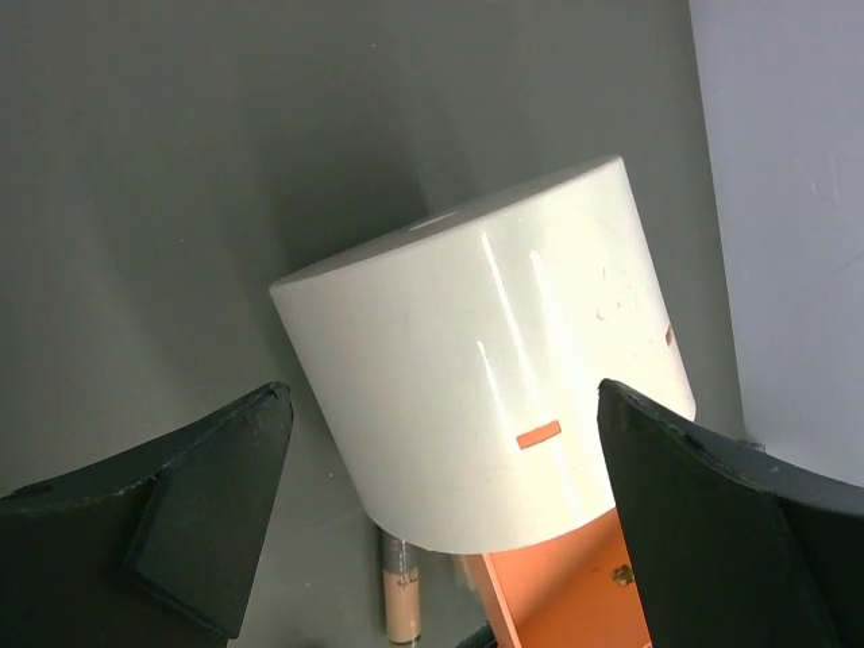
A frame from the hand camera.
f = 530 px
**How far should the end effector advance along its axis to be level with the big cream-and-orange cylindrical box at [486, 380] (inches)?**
About 2.4 in.

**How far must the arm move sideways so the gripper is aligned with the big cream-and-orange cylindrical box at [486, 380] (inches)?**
It comes to 0.8 in right.

